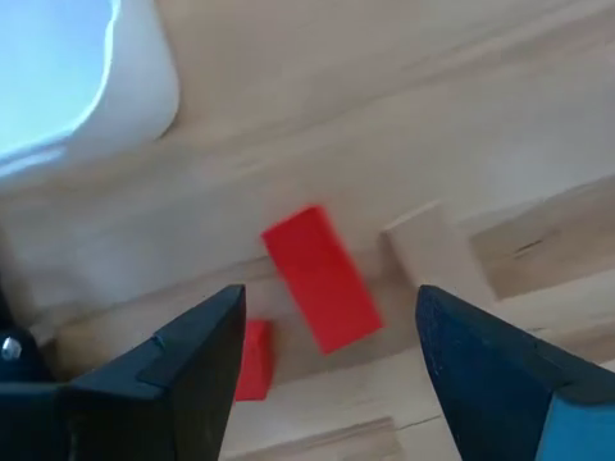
From the camera, how far is the spot at (67, 97), in millimeters? Reply in plain English.
The spot at (67, 97) lies at roughly 204 millimetres from the camera.
From the camera, how far is the spot at (590, 286), in millimeters? Reply in plain English.
The spot at (590, 286) lies at roughly 201 millimetres from the camera.
From the camera, how far is the spot at (523, 275), in millimeters? Reply in plain English.
The spot at (523, 275) lies at roughly 201 millimetres from the camera.
From the camera, how far is the spot at (577, 161), in millimeters? Reply in plain English.
The spot at (577, 161) lies at roughly 193 millimetres from the camera.
From the camera, how far is the spot at (301, 261), in millimeters? Reply in plain English.
The spot at (301, 261) lies at roughly 183 millimetres from the camera.
